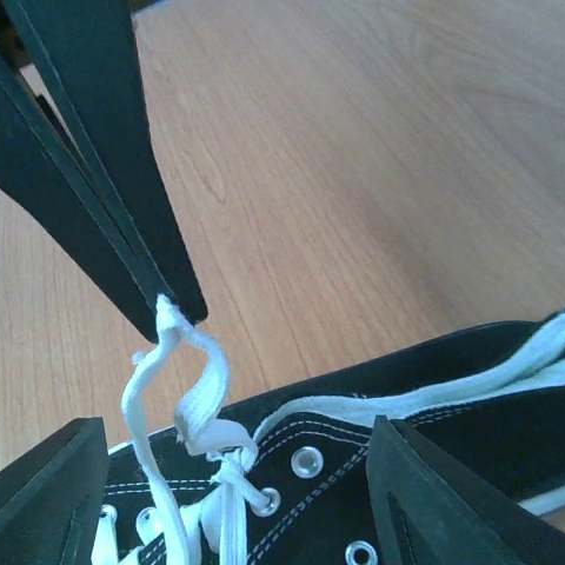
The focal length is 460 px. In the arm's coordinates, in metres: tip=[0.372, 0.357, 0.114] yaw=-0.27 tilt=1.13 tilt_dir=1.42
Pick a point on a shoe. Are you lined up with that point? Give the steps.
Shoe: at (256, 483)
Spot straight below the gripper: (278, 501)
Offset right in the picture ≈ -0.005 m
Offset up in the picture ≈ 0.005 m
Picture right, in the arm's axes = (cos(yaw), sin(yaw)) = (cos(-0.27), sin(-0.27)) = (0.964, -0.267)
Picture up, in the arm's axes = (-sin(yaw), cos(yaw)) = (0.267, 0.964)
Move = offset right · picture right + offset up · picture up = -0.005 · (0.964, -0.267) + 0.005 · (0.267, 0.964) = (-0.003, 0.006) m
New position = tip + move = (0.372, 0.357) + (-0.003, 0.006) = (0.369, 0.363) m
Distance to move = √((-0.003)² + 0.006²) = 0.007 m
Lined up (within 0.02 m)? 0.007 < 0.02, so yes
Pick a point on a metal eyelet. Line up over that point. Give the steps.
Metal eyelet: at (307, 462)
Spot straight below the gripper: (278, 501)
Offset right in the picture ≈ 0.010 m
Offset up in the picture ≈ 0.009 m
Picture right, in the arm's axes = (cos(yaw), sin(yaw)) = (cos(-0.27), sin(-0.27)) = (0.964, -0.267)
Picture up, in the arm's axes = (-sin(yaw), cos(yaw)) = (0.267, 0.964)
Move = offset right · picture right + offset up · picture up = 0.010 · (0.964, -0.267) + 0.009 · (0.267, 0.964) = (0.012, 0.006) m
New position = tip + move = (0.372, 0.357) + (0.012, 0.006) = (0.384, 0.363) m
Distance to move = √(0.012² + 0.006²) = 0.013 m
Lined up to begin with (within 0.02 m)? 0.013 < 0.02, so yes
